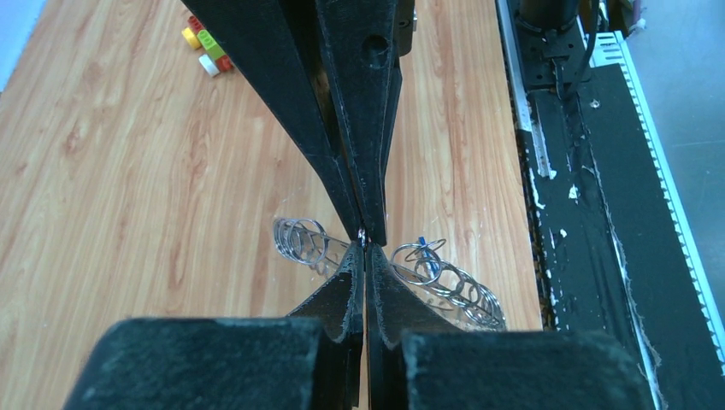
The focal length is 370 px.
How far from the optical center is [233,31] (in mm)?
92

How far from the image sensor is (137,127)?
0.475 metres

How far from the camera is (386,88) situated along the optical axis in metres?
0.110

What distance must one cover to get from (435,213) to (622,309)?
183mm

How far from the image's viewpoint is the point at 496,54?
1.437ft

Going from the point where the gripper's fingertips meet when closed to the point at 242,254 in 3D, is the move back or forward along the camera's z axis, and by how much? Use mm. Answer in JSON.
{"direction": "forward", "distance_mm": 238}

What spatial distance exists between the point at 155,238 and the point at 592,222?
45.6cm

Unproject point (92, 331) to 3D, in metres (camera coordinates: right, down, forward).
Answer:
(-0.287, 0.128, 0.379)

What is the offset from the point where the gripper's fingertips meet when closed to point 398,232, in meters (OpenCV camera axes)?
(0.031, 0.007, 0.222)

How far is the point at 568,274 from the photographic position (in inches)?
13.17

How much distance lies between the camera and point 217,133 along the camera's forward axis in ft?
1.485

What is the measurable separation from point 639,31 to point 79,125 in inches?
27.97

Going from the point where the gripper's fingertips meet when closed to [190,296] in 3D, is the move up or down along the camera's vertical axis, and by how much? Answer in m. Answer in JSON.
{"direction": "down", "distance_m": 0.073}

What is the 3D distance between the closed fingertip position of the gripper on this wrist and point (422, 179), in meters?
0.252

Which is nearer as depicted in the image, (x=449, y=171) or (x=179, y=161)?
(x=449, y=171)

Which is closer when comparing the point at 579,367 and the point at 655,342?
the point at 579,367

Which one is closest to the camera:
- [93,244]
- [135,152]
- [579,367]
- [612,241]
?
[579,367]

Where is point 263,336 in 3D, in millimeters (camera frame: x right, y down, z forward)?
(-9, 11, 33)

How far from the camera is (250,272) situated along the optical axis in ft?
1.241

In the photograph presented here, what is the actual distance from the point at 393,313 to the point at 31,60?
2.459 ft

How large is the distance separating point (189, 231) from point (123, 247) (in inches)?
3.12

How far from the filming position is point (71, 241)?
0.425 metres

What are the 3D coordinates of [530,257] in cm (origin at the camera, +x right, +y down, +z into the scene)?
(15.1, 4.6, 34.5)

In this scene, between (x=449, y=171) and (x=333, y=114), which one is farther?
(x=449, y=171)

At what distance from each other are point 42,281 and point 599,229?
0.590 meters

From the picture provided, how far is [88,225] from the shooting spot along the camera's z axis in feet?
1.409

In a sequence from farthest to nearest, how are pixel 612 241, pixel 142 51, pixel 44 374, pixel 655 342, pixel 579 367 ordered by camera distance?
pixel 142 51 → pixel 44 374 → pixel 612 241 → pixel 655 342 → pixel 579 367
